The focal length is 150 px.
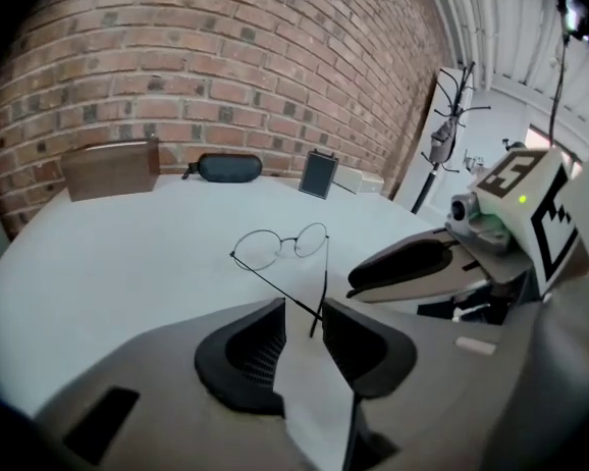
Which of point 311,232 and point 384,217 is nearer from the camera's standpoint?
point 311,232

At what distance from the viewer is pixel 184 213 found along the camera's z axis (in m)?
0.23

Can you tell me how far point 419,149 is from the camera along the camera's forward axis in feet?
2.97

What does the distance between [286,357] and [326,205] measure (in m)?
0.35

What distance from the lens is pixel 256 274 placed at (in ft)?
0.58

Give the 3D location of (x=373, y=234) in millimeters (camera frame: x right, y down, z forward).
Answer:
(183, 1, 330)

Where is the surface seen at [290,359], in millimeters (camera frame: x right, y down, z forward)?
(-4, 105, 112)

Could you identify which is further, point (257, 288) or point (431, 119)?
point (431, 119)

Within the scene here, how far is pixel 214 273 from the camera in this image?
0.16 m

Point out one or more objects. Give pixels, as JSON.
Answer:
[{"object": "glasses", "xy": [281, 244]}]

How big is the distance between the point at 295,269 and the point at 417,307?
142 mm

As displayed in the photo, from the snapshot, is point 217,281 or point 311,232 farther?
point 311,232

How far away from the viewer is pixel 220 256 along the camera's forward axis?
0.603 feet

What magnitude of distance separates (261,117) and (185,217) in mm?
362

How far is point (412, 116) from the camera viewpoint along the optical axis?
0.75 meters

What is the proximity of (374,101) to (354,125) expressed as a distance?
19.3cm

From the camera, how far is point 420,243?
0.11 metres

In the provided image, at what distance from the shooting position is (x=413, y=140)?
3.095ft
